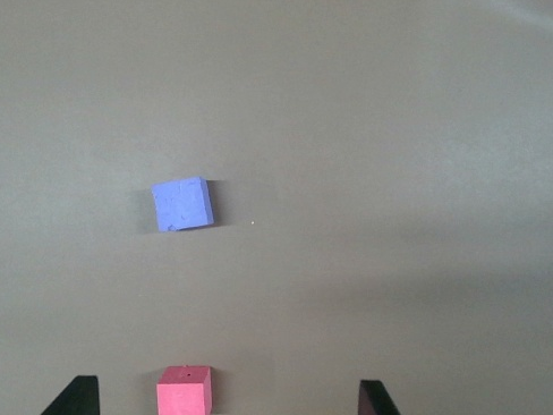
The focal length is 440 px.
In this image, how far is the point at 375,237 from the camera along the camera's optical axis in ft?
1.940

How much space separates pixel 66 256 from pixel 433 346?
0.515 metres

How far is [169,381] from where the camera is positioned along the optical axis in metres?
0.540

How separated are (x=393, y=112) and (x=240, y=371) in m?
0.403

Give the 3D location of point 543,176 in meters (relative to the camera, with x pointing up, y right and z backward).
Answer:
(0.040, 0.352, -0.596)

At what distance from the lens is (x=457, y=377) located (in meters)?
0.594

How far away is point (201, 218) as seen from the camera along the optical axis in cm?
53.1

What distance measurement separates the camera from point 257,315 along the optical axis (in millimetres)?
589

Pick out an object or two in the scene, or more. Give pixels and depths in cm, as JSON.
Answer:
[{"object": "pink-red cube", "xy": [184, 399], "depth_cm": 52.8}, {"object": "purple cube", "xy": [183, 205], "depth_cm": 53.1}]

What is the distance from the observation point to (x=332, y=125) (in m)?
0.590

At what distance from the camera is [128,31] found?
58.4 centimetres

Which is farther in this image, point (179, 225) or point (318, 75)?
point (318, 75)

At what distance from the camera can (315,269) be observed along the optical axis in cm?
59.0

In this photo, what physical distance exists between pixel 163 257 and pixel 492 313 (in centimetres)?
45.1

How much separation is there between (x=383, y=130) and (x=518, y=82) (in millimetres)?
185

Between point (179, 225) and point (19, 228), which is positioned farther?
point (19, 228)

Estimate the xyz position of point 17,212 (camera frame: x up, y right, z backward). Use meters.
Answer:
(-0.007, -0.353, -0.582)
